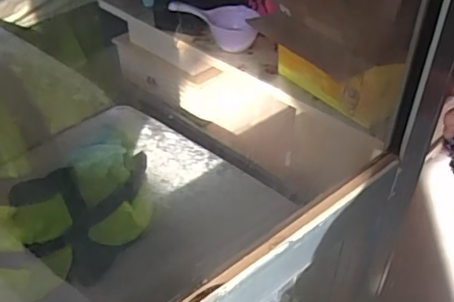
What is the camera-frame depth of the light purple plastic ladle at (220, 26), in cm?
170.8
